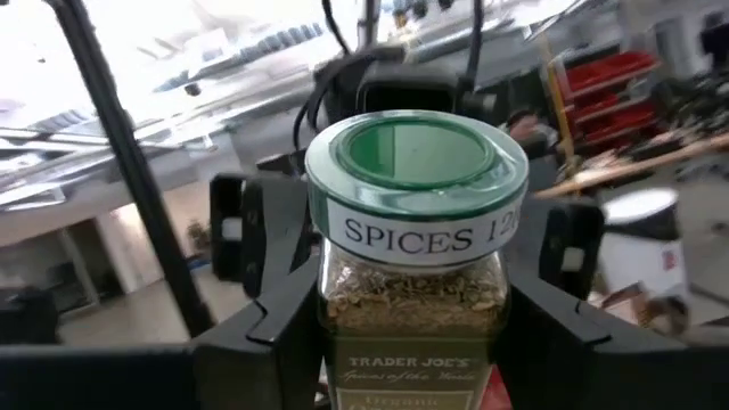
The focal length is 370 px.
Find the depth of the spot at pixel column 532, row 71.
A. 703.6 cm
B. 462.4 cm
B.
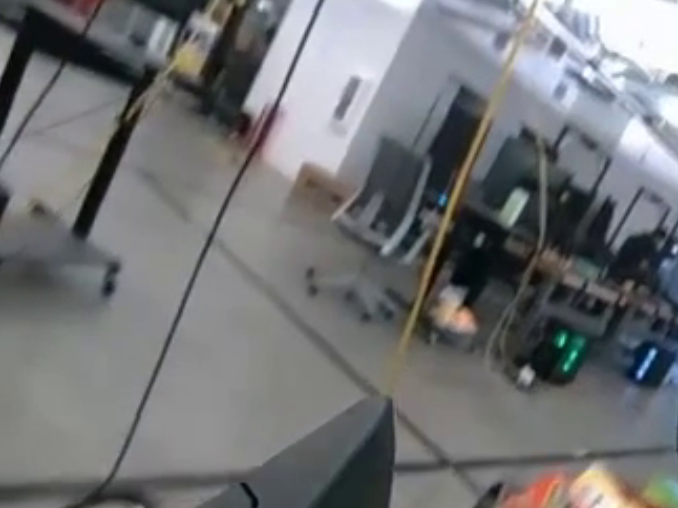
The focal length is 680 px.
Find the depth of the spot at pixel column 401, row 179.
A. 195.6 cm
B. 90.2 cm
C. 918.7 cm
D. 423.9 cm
D.
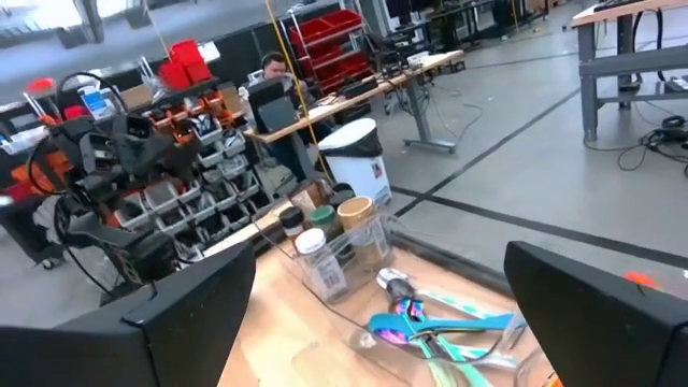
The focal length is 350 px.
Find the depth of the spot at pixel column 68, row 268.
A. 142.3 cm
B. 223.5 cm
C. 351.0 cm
C.
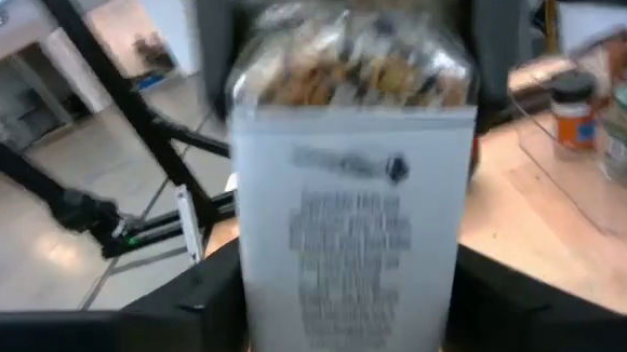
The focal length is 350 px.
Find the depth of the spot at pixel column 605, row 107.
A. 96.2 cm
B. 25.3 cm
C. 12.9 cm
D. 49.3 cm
D.
